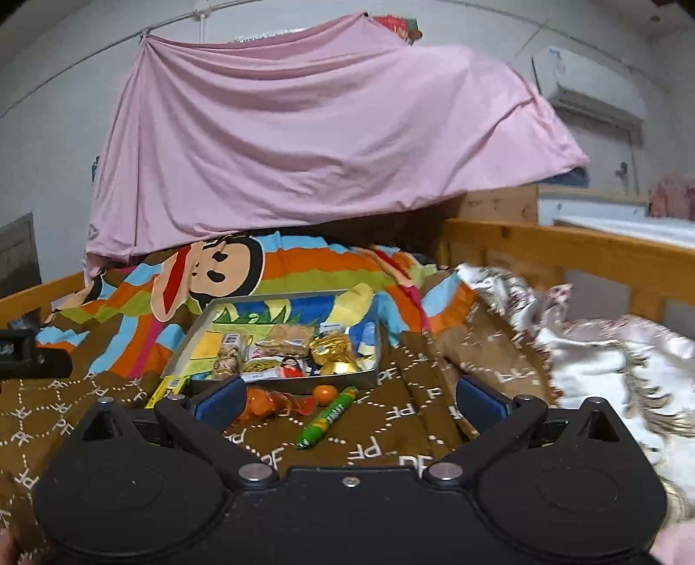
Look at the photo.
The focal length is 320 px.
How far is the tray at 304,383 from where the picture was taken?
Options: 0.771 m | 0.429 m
0.429 m
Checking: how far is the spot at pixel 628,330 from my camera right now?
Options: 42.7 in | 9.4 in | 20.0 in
9.4 in
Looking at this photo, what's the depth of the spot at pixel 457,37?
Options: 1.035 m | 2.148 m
1.035 m
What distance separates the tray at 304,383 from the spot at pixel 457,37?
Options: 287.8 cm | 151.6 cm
151.6 cm
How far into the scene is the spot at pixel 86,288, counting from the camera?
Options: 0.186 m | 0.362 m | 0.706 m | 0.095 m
0.706 m
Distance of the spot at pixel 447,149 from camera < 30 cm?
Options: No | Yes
No
